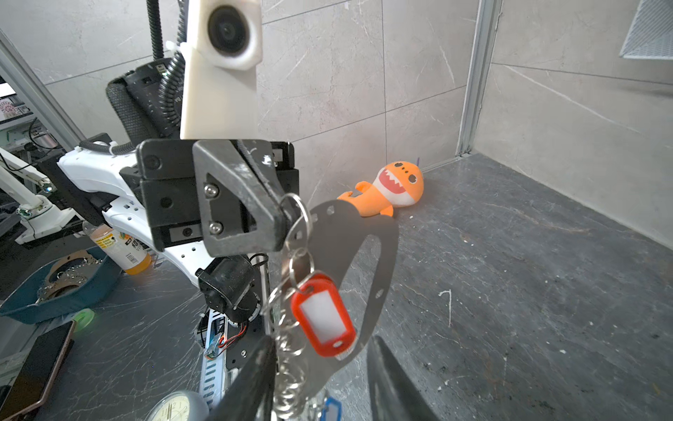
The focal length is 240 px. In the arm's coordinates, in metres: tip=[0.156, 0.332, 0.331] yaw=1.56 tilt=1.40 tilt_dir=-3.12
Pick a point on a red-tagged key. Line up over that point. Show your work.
Red-tagged key: at (319, 310)
Spot straight below the gripper: (318, 345)
Error right in the picture ≈ 0.002 m
Error up in the picture ≈ 0.008 m
Picture right, in the arm's axes = (cos(yaw), sin(yaw)) = (cos(1.56), sin(1.56)) = (0.011, 1.000)
Picture up, in the arm's axes = (-sin(yaw), cos(yaw)) = (-1.000, 0.011)
Move = error right * picture right + error up * picture up = 0.002 * (0.011, 1.000) + 0.008 * (-1.000, 0.011) = (-0.008, 0.002) m
Target = tip + move = (0.156, 0.332) + (-0.008, 0.002) = (0.148, 0.334) m
Length of the move = sqrt((-0.008)^2 + 0.002^2) = 0.008 m
Lined up to begin with (within 0.02 m)? 0.008 < 0.02, so yes
